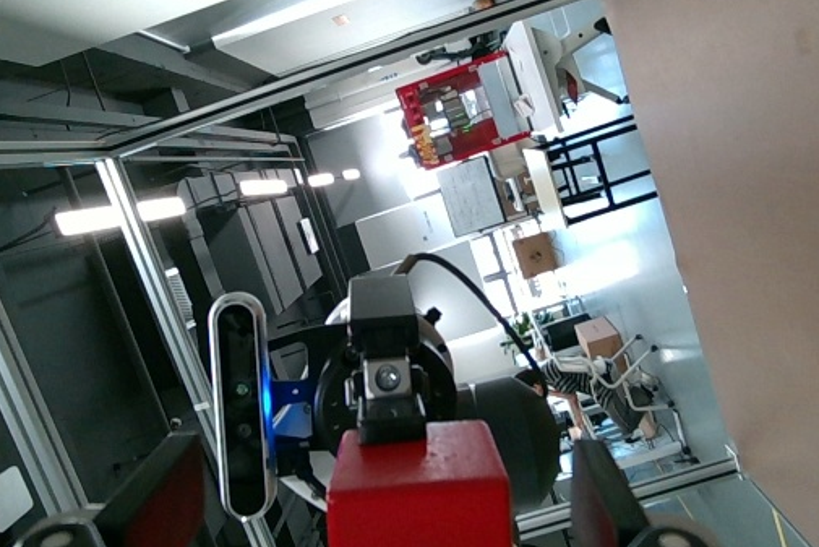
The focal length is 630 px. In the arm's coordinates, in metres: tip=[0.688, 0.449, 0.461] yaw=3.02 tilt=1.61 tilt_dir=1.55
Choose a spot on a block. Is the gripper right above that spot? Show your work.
Block: at (419, 515)
Spot straight below the gripper: (394, 453)
Offset right in the picture ≈ 0.012 m
Offset up in the picture ≈ 0.011 m, after correcting for the viewing angle (in raw pixels, the point is below the landing spot)
Picture right, in the arm's axes = (cos(yaw), sin(yaw)) = (cos(3.02), sin(3.02)) = (-0.993, 0.121)
Picture up, in the arm's axes = (-sin(yaw), cos(yaw)) = (-0.121, -0.993)
Move = offset right × picture right + offset up × picture up = 0.012 × (-0.993, 0.121) + 0.011 × (-0.121, -0.993) = (-0.013, -0.009) m
New position = tip + move = (0.688, 0.449) + (-0.013, -0.009) = (0.675, 0.440) m
Distance to move = √((-0.013)² + (-0.009)²) = 0.016 m
Lined up (within 0.02 m)? 0.016 < 0.02, so yes
